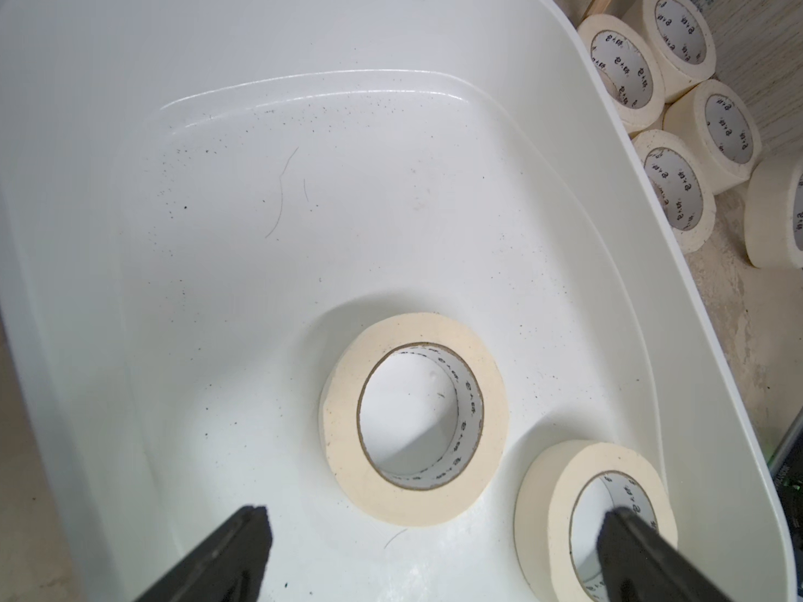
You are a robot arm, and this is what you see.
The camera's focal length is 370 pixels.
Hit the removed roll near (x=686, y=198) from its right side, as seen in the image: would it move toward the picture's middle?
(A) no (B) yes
(B)
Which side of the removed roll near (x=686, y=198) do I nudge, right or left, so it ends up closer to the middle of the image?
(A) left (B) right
(B)
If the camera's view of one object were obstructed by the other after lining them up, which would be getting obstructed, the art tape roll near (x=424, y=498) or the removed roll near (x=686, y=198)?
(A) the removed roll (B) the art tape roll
(A)
